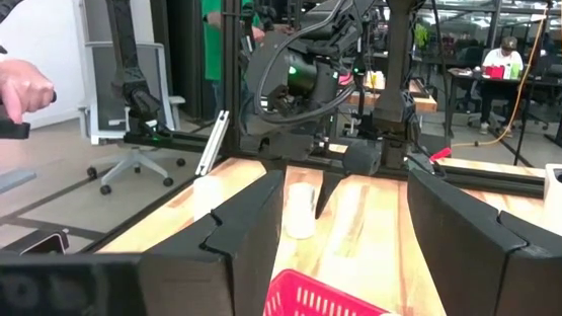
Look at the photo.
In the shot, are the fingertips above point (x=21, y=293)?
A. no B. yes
B.

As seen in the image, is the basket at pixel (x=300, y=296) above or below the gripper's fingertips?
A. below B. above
A.

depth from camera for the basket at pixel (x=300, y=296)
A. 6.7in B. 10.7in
B.

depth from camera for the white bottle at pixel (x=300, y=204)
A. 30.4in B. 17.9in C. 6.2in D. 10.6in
B.

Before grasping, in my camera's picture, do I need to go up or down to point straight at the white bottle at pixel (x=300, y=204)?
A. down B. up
A.

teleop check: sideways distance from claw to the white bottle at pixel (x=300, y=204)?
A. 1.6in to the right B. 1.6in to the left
B.

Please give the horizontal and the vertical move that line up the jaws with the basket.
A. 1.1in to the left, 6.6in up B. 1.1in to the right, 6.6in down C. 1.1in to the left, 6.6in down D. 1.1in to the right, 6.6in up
C.

